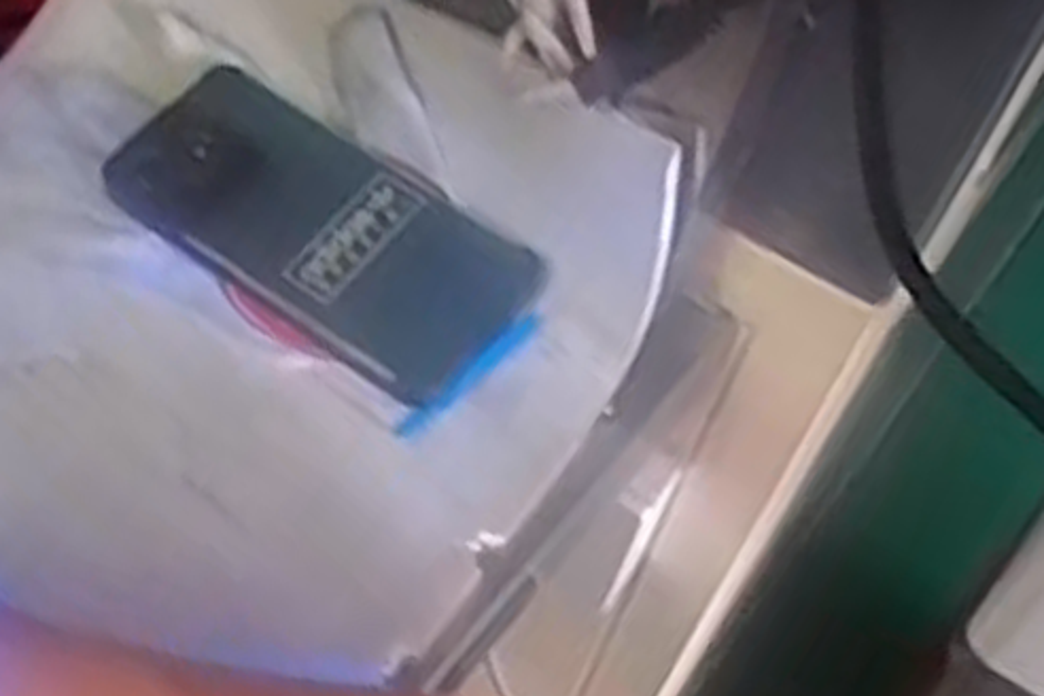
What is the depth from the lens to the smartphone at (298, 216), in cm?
59.3
